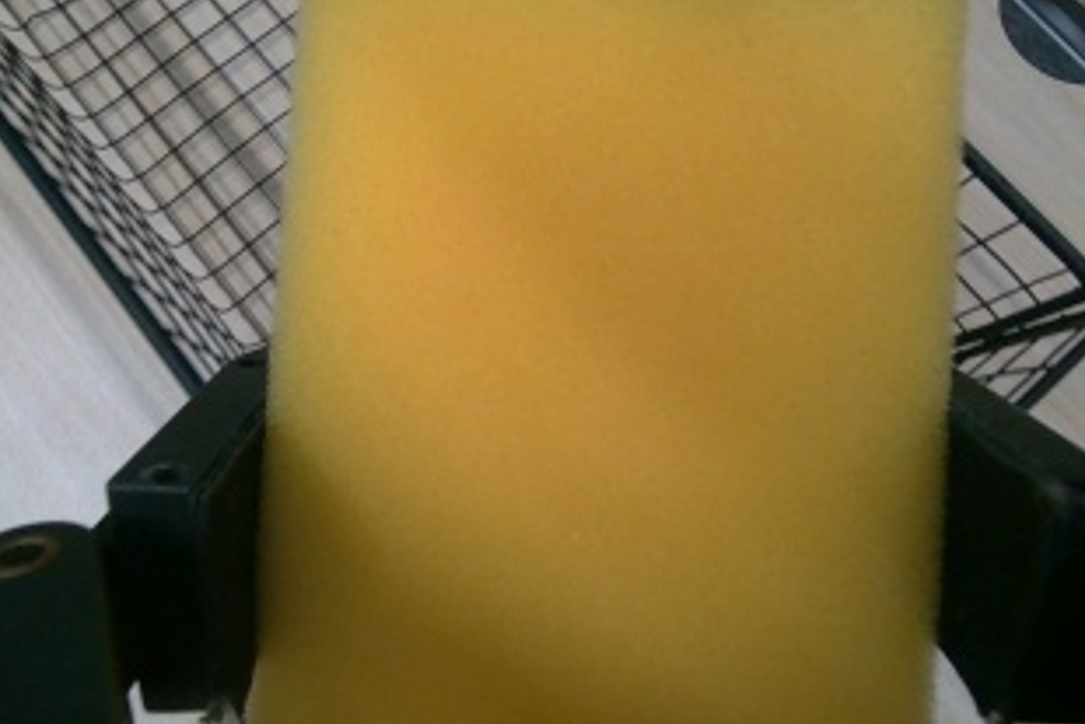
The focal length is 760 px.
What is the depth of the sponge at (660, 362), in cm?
7.3
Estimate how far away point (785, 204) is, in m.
0.07
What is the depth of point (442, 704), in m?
0.07
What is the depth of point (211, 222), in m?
0.23
